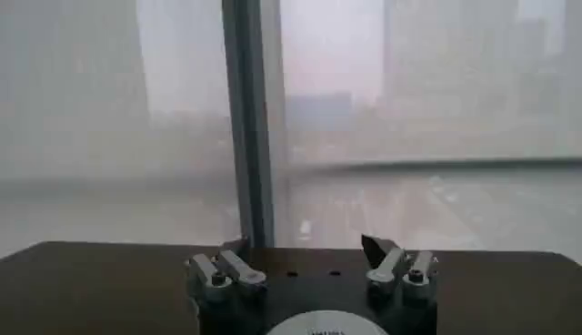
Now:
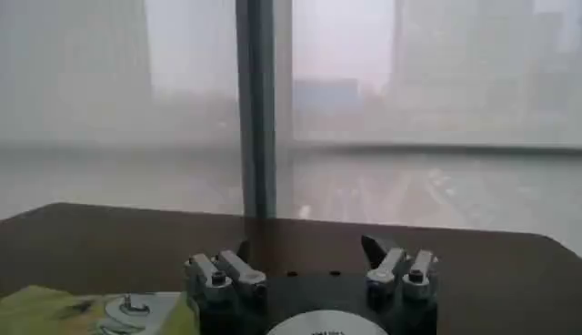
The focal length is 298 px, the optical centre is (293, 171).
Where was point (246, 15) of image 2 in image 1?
[234, 36]
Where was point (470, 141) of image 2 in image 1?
[470, 150]
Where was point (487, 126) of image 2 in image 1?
[486, 134]
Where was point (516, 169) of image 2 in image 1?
[518, 176]
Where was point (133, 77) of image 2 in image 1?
[123, 105]
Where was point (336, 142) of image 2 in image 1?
[333, 158]
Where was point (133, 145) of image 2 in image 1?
[127, 172]
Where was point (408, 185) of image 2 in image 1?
[409, 197]
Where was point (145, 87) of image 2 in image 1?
[136, 114]
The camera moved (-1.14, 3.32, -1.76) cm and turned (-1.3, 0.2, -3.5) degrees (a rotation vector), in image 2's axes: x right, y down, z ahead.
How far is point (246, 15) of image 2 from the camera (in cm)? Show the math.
Same point in image 1: (234, 36)
Lens distortion: small
With the camera's turn undone = (234, 36) rotated by (1.3, -0.2, 3.5) degrees = (241, 24)
Parallax in y = 24 - 15 = 9 px, too small to triangulate
Estimated depth ~ 77.6 cm
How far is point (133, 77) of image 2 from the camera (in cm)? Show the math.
Same point in image 1: (123, 105)
Lens distortion: small
With the camera's turn undone = (123, 105) rotated by (1.3, -0.2, 3.5) degrees = (125, 87)
Parallax in y = 87 - 77 = 10 px
Pixels from centre = 87 - 171 = -84 px
Depth = (focal length * move down - pixels from centre * move ahead) / parallax = (298 * 3.32 - (-84) * (-1.76)) / 10 = (989.36 - 147.84) / 10 = 841.52 / 10 = 84.2 cm
